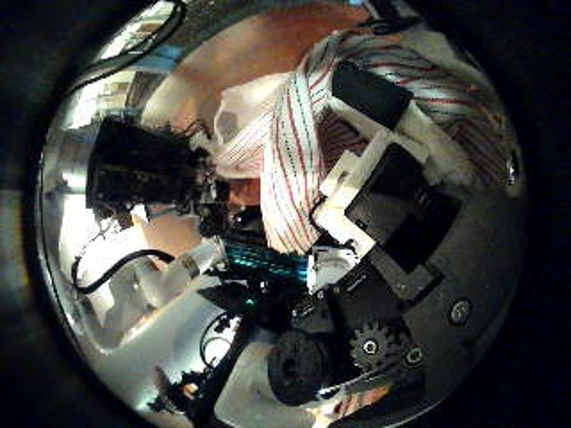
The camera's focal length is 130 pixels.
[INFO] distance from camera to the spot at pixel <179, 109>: 34cm.
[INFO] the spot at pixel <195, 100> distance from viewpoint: 30cm.
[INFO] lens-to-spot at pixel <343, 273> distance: 29cm.
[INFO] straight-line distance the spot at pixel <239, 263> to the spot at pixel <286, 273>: 19cm.
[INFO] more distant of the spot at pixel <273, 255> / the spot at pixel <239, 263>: The spot at pixel <239, 263>.
